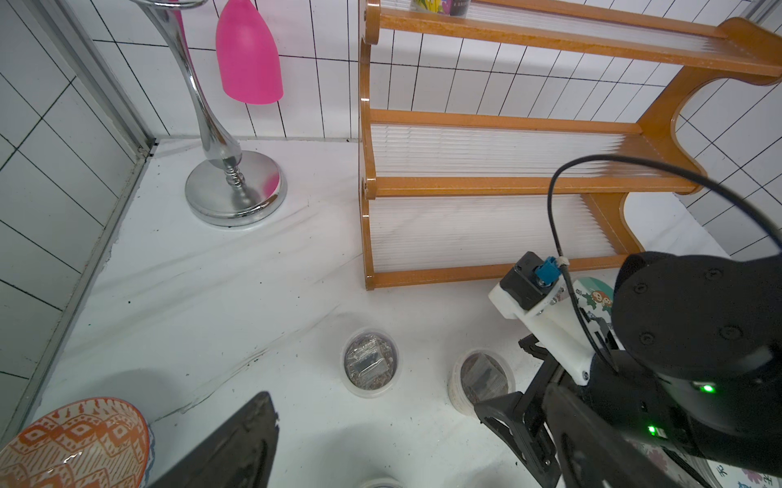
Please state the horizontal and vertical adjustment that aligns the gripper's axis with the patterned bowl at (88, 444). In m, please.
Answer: Left by 0.306 metres, down by 0.193 metres.
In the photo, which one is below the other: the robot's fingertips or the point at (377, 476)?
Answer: The point at (377, 476).
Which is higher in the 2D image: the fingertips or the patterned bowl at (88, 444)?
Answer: The fingertips.
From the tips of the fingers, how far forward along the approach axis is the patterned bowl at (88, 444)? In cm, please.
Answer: Around 9.4 centimetres.
